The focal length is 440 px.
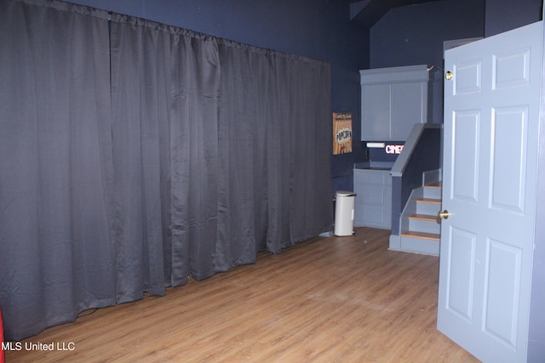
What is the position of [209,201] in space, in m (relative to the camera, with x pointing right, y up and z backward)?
(-0.60, -0.20, -4.27)

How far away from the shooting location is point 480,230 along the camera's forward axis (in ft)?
8.79

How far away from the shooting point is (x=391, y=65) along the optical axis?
7297mm

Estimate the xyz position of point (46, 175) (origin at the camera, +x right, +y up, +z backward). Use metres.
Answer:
(-1.55, 0.04, -3.05)

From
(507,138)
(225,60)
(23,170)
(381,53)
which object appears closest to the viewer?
(507,138)

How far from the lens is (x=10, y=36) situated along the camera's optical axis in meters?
2.83

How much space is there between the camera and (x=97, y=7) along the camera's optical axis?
3354 mm

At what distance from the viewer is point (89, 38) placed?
10.6ft

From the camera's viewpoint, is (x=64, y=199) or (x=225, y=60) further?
(x=225, y=60)

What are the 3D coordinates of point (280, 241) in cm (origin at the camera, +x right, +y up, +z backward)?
(9, -71, -521)

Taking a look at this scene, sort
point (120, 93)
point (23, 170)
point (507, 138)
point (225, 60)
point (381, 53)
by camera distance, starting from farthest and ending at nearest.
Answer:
point (381, 53)
point (225, 60)
point (120, 93)
point (23, 170)
point (507, 138)

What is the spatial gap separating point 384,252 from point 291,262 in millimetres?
1196

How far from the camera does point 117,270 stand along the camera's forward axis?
11.6 feet

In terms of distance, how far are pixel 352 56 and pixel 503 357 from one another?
5.32 meters

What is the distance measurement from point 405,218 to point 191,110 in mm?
3056

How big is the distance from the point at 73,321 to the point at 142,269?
25.5 inches

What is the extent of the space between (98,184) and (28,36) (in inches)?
43.1

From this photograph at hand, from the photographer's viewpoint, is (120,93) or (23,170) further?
(120,93)

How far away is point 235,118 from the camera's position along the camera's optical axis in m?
4.57

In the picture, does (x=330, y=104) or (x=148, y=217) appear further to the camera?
(x=330, y=104)

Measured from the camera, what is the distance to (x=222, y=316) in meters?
3.43

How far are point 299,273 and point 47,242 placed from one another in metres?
2.39

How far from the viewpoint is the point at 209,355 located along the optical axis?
2.81 meters
